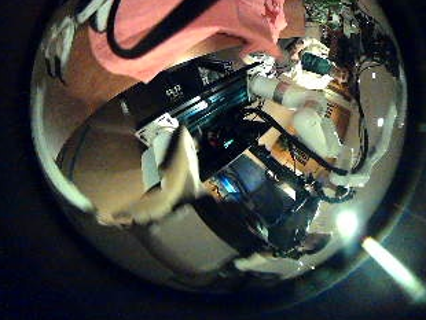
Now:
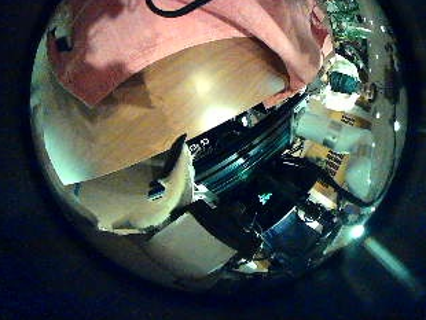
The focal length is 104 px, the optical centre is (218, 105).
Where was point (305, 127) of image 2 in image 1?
[259, 86]
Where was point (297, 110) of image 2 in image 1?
[252, 72]
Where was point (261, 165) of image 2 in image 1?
[223, 113]
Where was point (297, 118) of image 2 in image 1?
[251, 79]
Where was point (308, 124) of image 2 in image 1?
[261, 84]
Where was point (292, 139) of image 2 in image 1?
[250, 97]
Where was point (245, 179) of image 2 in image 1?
[210, 124]
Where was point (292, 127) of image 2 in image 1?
[247, 85]
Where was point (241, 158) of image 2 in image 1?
[203, 101]
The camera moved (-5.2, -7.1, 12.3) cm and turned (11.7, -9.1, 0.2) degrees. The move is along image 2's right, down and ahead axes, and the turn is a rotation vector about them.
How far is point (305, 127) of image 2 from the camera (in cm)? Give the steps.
Match in image 1: (259, 86)
Lens distortion: too large to triangulate
Estimated depth ≈ 27.8 cm
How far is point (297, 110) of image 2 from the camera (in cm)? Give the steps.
Match in image 1: (252, 72)
Lens distortion: too large to triangulate
Estimated depth ≈ 29.7 cm
